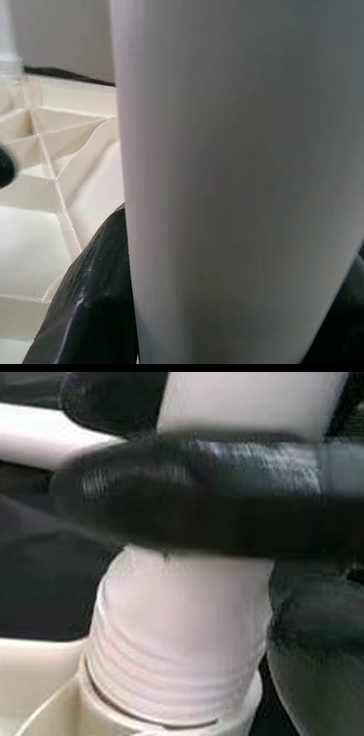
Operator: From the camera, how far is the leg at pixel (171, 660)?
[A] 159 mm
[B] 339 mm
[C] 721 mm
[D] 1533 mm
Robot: A
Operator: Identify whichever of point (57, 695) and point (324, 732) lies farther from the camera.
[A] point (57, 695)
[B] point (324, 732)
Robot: A
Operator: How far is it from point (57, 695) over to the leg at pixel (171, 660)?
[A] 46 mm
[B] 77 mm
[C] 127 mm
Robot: A
